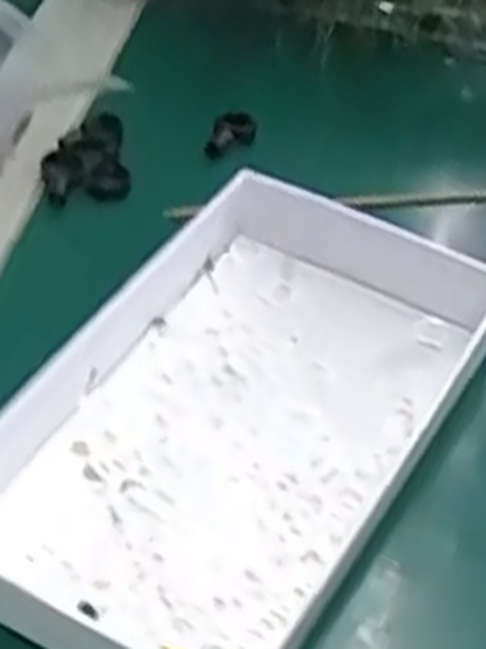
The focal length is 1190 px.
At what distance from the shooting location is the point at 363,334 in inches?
15.54

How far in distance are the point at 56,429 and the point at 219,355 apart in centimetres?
6.1

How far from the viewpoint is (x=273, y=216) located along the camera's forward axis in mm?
410

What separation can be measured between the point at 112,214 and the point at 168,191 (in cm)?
2.4

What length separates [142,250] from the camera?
440mm

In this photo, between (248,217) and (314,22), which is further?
(314,22)

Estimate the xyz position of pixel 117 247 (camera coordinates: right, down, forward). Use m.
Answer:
(-0.046, -0.028, 0.438)

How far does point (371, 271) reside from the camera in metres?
0.403

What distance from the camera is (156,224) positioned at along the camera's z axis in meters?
0.437

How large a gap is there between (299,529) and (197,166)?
0.576 ft

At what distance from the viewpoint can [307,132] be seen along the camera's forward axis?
1.788 ft

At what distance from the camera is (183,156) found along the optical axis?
45.9 cm

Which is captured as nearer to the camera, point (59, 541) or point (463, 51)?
point (59, 541)

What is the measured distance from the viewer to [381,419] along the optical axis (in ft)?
1.197

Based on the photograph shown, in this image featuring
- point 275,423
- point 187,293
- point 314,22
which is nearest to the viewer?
point 275,423

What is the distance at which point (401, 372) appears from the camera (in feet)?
1.254

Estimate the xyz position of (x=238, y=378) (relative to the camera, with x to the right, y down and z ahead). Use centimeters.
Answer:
(-0.1, 1.7, 36.9)

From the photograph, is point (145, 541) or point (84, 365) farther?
point (84, 365)

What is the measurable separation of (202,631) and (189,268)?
0.465 ft

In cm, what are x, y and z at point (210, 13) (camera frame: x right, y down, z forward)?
(-1.4, -13.2, 52.5)

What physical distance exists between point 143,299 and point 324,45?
182 mm

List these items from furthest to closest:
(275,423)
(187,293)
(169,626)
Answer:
(187,293) → (275,423) → (169,626)

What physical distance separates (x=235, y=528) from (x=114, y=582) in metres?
0.037
